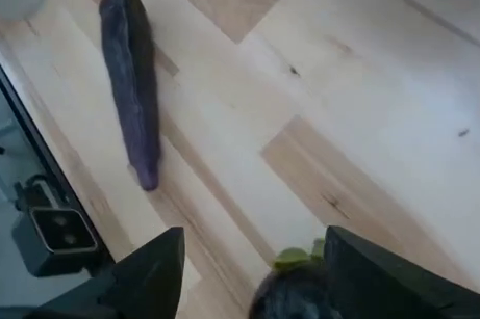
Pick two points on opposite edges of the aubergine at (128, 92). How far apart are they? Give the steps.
True size ≈ 3.4 cm
Opposite edges: (113, 94), (157, 90)
Apparent size = sqrt((157 - 113)^2 + (94 - 90)^2) = 44 px
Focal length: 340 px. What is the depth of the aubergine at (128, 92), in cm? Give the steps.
Distance = focal length * true size / apparent size = 340 * 3.4 / 44 = 26.3 cm
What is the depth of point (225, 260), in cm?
23.4
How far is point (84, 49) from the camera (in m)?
0.32
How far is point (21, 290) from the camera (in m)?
1.69
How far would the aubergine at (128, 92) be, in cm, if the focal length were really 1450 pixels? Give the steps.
Distance = focal length * true size / apparent size = 1450 * 3.4 / 44 = 112.0 cm
